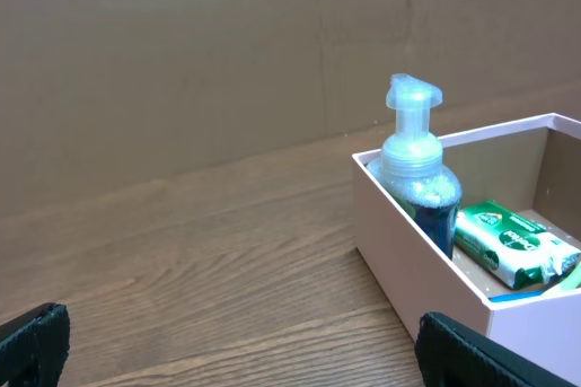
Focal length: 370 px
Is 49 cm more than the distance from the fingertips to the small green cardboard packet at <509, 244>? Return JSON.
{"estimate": true}
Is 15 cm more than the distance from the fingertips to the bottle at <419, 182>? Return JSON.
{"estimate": false}
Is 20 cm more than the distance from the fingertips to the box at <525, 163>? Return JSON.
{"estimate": false}
